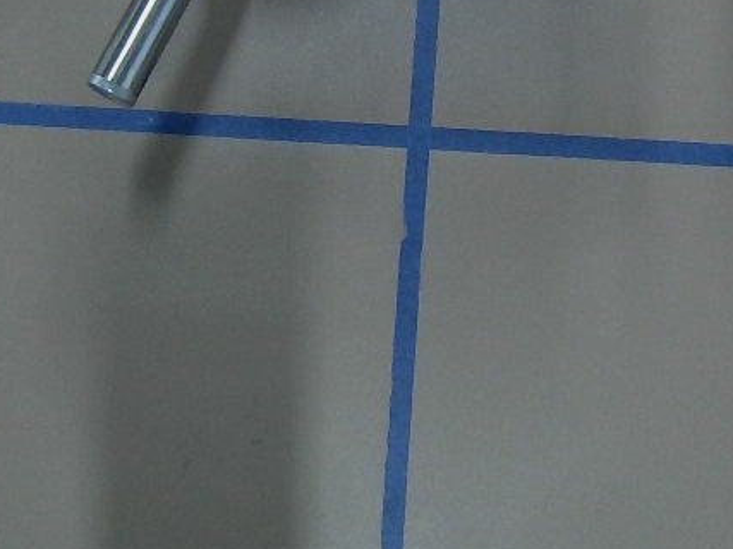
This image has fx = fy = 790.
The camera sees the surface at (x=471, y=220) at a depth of 13.7 inches.
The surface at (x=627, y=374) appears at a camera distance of 13.6 inches.
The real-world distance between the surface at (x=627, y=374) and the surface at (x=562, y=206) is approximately 3.1 inches.
